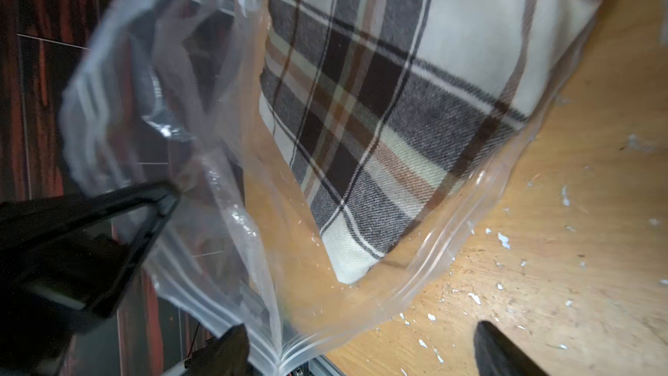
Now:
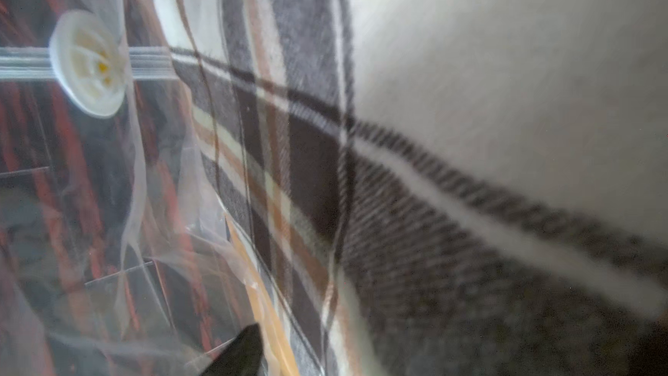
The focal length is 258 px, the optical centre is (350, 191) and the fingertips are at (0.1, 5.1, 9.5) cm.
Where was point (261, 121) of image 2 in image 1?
[349, 54]
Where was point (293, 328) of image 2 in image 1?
[323, 186]
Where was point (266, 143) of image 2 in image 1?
[347, 67]
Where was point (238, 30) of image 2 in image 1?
[352, 0]
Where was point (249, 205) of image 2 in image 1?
[307, 109]
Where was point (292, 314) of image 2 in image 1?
[324, 177]
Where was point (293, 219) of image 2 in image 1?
[354, 110]
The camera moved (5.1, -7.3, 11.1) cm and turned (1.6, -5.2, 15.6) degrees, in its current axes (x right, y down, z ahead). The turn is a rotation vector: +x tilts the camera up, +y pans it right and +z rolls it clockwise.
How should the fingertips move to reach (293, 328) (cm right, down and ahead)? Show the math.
In image 1: (323, 186)
Lens distortion: small, but non-square pixels can throw off triangulation
Depth by eye ≈ 19.5 cm
Right of the camera ≈ -4.3 cm
Down from the camera ≈ 9.7 cm
Offset = (right, down, depth) − fingertips = (-4.3, 9.7, 19.5) − (0.1, 5.1, 9.5) = (-4.4, 4.6, 10.0) cm
Would the fingertips close on that exact spot? no
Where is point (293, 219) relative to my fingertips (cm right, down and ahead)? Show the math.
In image 1: (354, 110)
Lens distortion: small, but non-square pixels can throw off triangulation
Depth by eye ≈ 14.4 cm
Right of the camera ≈ -3.2 cm
Down from the camera ≈ 1.4 cm
Offset = (right, down, depth) − fingertips = (-3.2, 1.4, 14.4) − (0.1, 5.1, 9.5) = (-3.3, -3.7, 4.9) cm
Would the fingertips close on that exact spot? no
